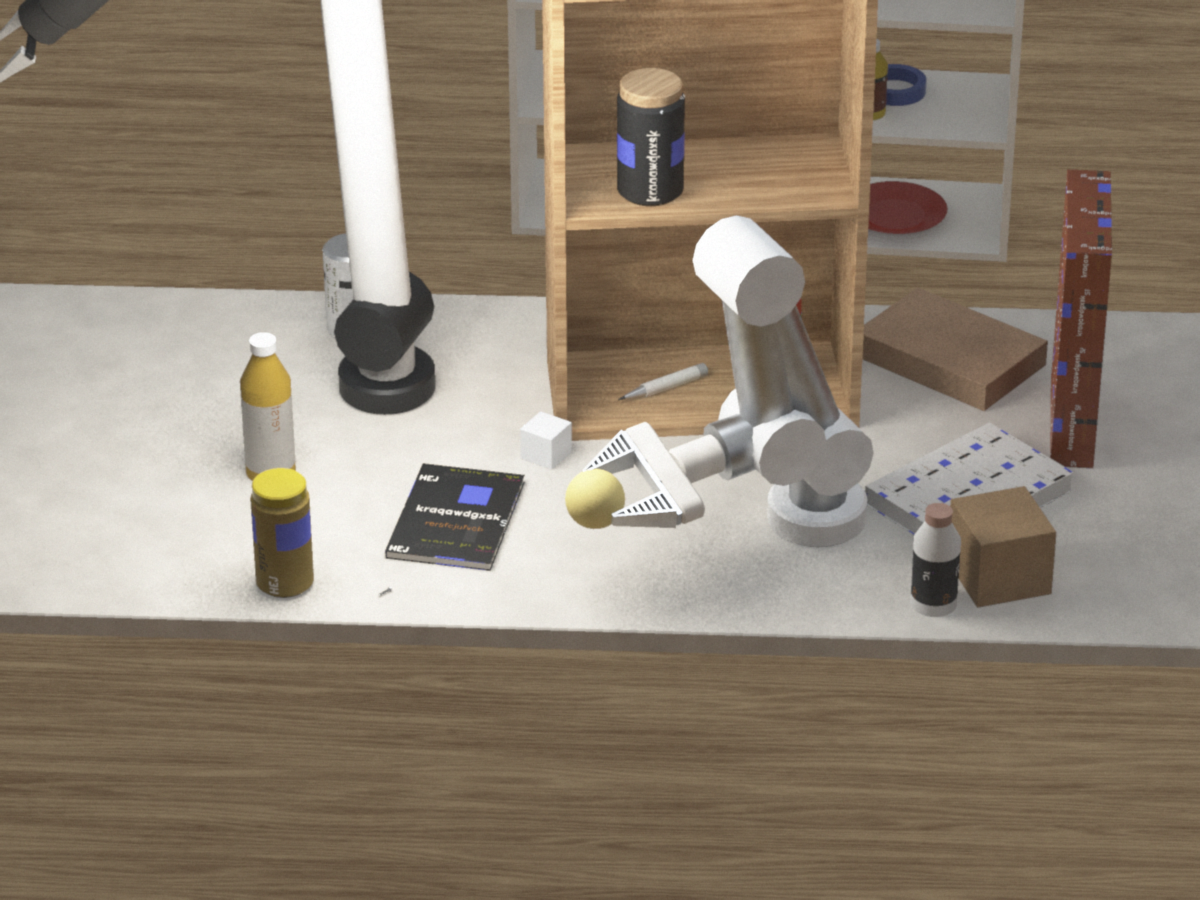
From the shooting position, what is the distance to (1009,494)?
423.7 cm

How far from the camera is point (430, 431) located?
177.18 inches

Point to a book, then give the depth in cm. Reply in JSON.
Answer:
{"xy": [455, 517], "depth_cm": 433.5}

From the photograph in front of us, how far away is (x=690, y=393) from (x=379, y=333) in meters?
0.39

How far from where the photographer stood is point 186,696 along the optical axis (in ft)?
17.62

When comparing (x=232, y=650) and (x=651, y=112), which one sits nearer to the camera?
(x=651, y=112)

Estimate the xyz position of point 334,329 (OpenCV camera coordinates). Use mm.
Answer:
(-317, -144, 4492)

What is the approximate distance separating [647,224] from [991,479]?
1.633 feet

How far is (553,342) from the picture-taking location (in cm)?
445.1

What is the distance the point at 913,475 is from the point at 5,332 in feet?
3.81

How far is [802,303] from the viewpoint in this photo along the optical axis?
4.61 metres

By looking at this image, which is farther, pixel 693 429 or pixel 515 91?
pixel 515 91

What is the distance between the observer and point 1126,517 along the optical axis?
14.272 feet

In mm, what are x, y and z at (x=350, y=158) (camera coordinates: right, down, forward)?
(-289, -338, 4366)

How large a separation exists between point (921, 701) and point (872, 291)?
1.10 m

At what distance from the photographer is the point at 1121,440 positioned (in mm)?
4481

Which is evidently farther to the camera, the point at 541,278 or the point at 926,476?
the point at 541,278

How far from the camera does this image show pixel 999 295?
20.528 ft
